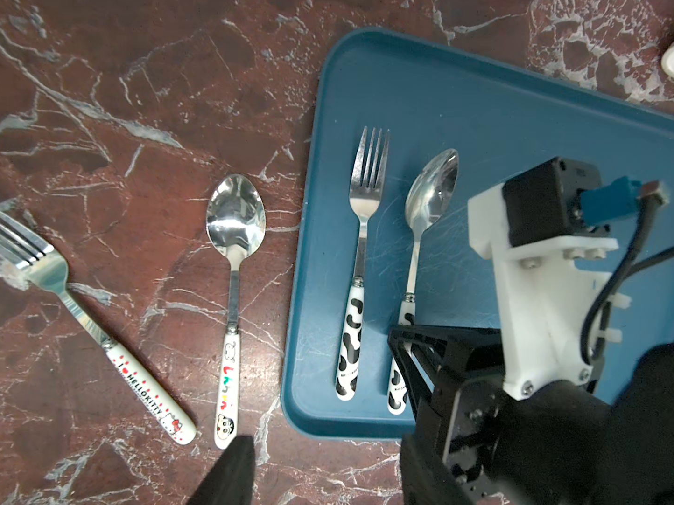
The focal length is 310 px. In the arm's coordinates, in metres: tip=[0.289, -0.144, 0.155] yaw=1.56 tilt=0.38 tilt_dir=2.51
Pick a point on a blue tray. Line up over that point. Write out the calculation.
Blue tray: pixel (558, 137)
Where the gripper would land: (282, 310)
Gap right in the image ≈ 0.215 m
Gap up in the image ≈ 0.120 m
Image right, in the arm's axes = (cos(yaw), sin(yaw)) = (cos(1.56), sin(1.56)) = (0.011, 1.000)
Image up, in the arm's axes = (-sin(yaw), cos(yaw)) = (-1.000, 0.011)
Move = gap right × image right + gap up × image up = 0.215 × (0.011, 1.000) + 0.120 × (-1.000, 0.011) = (-0.118, 0.216) m
Goal = tip + move = (0.289, -0.144) + (-0.118, 0.216) = (0.171, 0.072) m
Distance to move = √((-0.118)² + 0.216²) = 0.246 m
Lined up already (within 0.02 m)? 0.246 ≥ 0.02, so no
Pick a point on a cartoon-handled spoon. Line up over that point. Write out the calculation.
Cartoon-handled spoon: pixel (235, 262)
Where the gripper would land: (282, 310)
Gap right in the image ≈ -0.031 m
Gap up in the image ≈ 0.035 m
Image right, in the arm's axes = (cos(yaw), sin(yaw)) = (cos(1.56), sin(1.56)) = (0.011, 1.000)
Image up, in the arm's axes = (-sin(yaw), cos(yaw)) = (-1.000, 0.011)
Move = gap right × image right + gap up × image up = -0.031 × (0.011, 1.000) + 0.035 × (-1.000, 0.011) = (-0.035, -0.031) m
Goal = tip + move = (0.289, -0.144) + (-0.035, -0.031) = (0.254, -0.175) m
Distance to move = √((-0.035)² + (-0.031)²) = 0.047 m
Lined up already (within 0.02 m)? 0.047 ≥ 0.02, so no
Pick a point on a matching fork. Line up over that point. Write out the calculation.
Matching fork: pixel (363, 213)
Where the gripper would land: (282, 310)
Gap right in the image ≈ 0.057 m
Gap up in the image ≈ 0.065 m
Image right, in the arm's axes = (cos(yaw), sin(yaw)) = (cos(1.56), sin(1.56)) = (0.011, 1.000)
Image up, in the arm's axes = (-sin(yaw), cos(yaw)) = (-1.000, 0.011)
Move = gap right × image right + gap up × image up = 0.057 × (0.011, 1.000) + 0.065 × (-1.000, 0.011) = (-0.064, 0.058) m
Goal = tip + move = (0.289, -0.144) + (-0.064, 0.058) = (0.225, -0.086) m
Distance to move = √((-0.064)² + 0.058²) = 0.086 m
Lined up already (within 0.02 m)? 0.086 ≥ 0.02, so no
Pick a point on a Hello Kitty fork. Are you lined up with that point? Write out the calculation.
Hello Kitty fork: pixel (73, 300)
Where the gripper would land: (282, 310)
Gap right in the image ≈ -0.130 m
Gap up in the image ≈ 0.015 m
Image right, in the arm's axes = (cos(yaw), sin(yaw)) = (cos(1.56), sin(1.56)) = (0.011, 1.000)
Image up, in the arm's axes = (-sin(yaw), cos(yaw)) = (-1.000, 0.011)
Move = gap right × image right + gap up × image up = -0.130 × (0.011, 1.000) + 0.015 × (-1.000, 0.011) = (-0.016, -0.130) m
Goal = tip + move = (0.289, -0.144) + (-0.016, -0.130) = (0.273, -0.274) m
Distance to move = √((-0.016)² + (-0.130)²) = 0.131 m
Lined up (within 0.02 m)? 0.131 ≥ 0.02, so no
